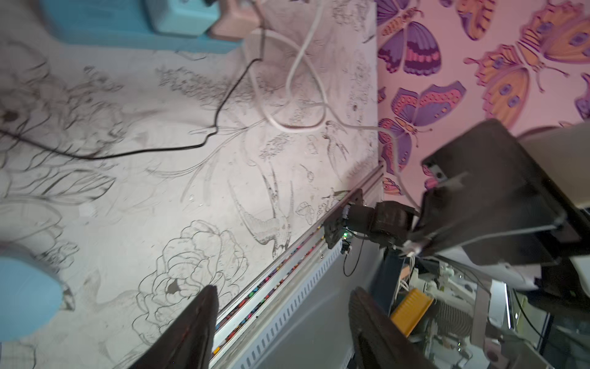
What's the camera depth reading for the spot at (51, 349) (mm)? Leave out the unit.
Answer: 165
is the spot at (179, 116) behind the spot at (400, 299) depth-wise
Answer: no
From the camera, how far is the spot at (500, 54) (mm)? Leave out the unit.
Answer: 476
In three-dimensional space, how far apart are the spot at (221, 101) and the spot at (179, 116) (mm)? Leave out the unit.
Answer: 55
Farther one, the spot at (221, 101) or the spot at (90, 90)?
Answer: spot at (221, 101)
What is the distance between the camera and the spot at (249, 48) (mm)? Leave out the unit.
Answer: 279
